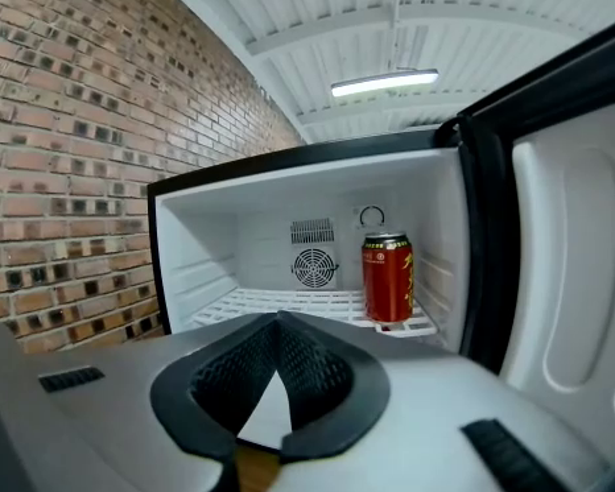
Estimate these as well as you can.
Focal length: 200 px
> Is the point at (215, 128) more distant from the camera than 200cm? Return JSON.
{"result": false}
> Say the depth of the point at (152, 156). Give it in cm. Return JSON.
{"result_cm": 55.5}
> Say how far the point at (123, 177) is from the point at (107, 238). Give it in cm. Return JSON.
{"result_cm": 20.6}
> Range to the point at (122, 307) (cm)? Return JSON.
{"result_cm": 47.5}
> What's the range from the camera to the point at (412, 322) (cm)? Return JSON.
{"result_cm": 23.7}
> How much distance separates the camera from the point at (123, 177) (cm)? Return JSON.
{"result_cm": 46.1}
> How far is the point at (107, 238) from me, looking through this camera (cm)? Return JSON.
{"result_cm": 43.1}
